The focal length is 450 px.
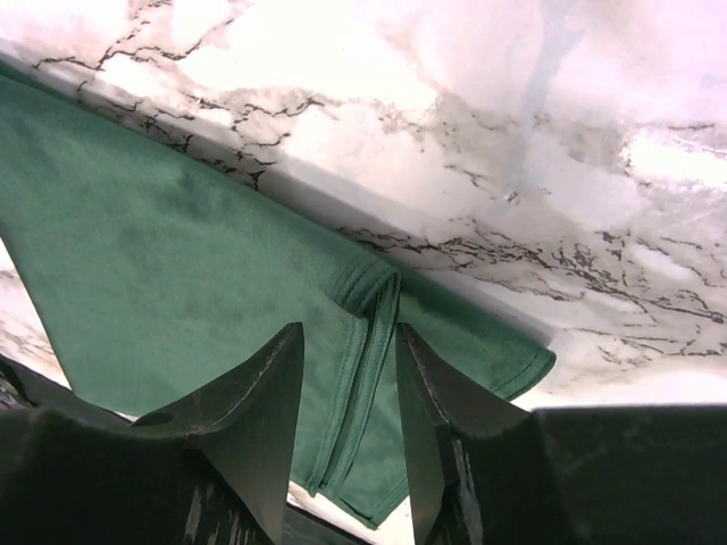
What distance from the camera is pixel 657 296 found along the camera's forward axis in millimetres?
126

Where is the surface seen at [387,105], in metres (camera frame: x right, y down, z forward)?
(0.006, -0.047, 0.122)

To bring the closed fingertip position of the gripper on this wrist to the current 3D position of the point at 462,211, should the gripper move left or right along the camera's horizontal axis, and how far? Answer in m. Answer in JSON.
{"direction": "right", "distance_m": 0.035}

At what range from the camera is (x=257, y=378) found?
9.7 cm

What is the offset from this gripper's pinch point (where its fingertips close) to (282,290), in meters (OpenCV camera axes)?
(-0.029, -0.013, 0.038)

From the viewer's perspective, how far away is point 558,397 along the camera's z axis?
168 mm

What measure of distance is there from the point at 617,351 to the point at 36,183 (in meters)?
0.25

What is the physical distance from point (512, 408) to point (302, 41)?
0.11 m

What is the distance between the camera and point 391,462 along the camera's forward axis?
0.25 meters

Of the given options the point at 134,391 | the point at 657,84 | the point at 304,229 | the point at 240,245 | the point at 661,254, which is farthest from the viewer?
the point at 134,391

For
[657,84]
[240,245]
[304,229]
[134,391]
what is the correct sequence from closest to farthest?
[657,84]
[304,229]
[240,245]
[134,391]

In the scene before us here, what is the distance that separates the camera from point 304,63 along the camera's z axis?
0.12 m

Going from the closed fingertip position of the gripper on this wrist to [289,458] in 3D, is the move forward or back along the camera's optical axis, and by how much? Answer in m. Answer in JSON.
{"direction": "back", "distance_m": 0.029}

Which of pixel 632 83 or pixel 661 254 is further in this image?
pixel 661 254

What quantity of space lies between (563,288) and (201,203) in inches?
5.15

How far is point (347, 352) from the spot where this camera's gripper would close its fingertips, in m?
0.05

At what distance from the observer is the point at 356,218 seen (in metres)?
0.15

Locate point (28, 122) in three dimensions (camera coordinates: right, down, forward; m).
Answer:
(-0.133, -0.060, 0.174)

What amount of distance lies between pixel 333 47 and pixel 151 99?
76mm

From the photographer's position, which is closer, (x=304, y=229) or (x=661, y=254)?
(x=661, y=254)

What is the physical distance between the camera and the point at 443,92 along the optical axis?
0.11 m

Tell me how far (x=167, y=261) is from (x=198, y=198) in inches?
2.23

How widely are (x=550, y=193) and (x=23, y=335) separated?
44.9cm

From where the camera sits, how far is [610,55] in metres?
0.10

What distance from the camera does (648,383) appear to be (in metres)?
0.15

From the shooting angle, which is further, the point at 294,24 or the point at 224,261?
the point at 224,261

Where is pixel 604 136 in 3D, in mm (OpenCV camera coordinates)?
(57, -33, 106)
